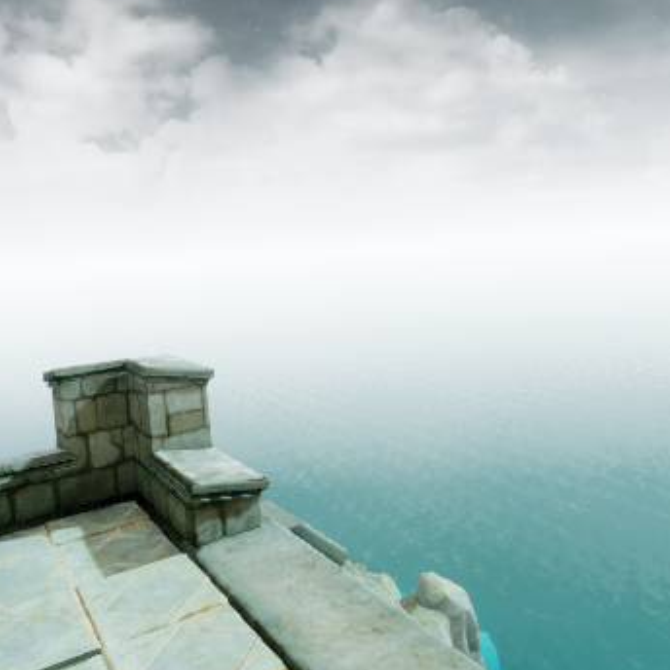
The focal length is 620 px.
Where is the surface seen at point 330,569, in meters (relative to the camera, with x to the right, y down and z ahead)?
(-0.04, 1.70, 4.57)

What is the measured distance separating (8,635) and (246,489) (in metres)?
1.88

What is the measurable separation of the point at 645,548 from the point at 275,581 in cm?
7165

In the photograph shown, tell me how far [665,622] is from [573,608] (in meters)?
6.13

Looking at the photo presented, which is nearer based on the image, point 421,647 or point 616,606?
point 421,647

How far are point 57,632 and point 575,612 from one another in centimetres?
5151

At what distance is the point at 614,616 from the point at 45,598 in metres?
52.1

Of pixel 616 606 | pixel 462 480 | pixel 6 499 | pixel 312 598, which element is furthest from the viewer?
pixel 462 480

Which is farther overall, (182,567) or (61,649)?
(182,567)

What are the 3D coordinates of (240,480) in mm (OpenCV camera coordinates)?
(-777, 1195, 5144)

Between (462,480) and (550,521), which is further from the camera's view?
(462,480)

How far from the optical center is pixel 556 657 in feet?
143

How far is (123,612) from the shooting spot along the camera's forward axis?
4.23 meters

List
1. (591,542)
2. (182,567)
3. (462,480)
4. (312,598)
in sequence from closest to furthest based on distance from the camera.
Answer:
(312,598)
(182,567)
(591,542)
(462,480)

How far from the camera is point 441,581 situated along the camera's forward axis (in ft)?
113

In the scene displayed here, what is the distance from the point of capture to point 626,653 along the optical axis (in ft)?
144

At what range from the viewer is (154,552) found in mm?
5139

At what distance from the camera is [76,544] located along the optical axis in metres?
5.35

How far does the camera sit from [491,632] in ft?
147

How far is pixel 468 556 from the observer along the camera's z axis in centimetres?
6023

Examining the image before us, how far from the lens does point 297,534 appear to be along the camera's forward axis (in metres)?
5.39

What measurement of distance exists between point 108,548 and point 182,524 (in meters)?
0.67

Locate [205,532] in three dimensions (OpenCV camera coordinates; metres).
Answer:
(-1.04, 1.59, 5.05)
